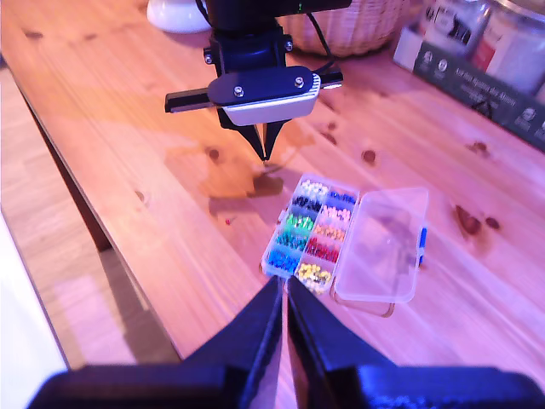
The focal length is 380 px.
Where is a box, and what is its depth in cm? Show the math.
Position in the image: (371, 255)
Edge pixels: (275, 230), (423, 249)
Apparent span = sqrt((423 - 275)**2 + (249 - 230)**2) = 149 px
Real span ~ 13.1 cm
Distance from the camera = focal length * real span / apparent span = 380 * 13.1 / 149 = 33.4 cm
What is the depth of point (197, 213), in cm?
38.8
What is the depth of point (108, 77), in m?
0.534
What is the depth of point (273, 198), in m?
0.407
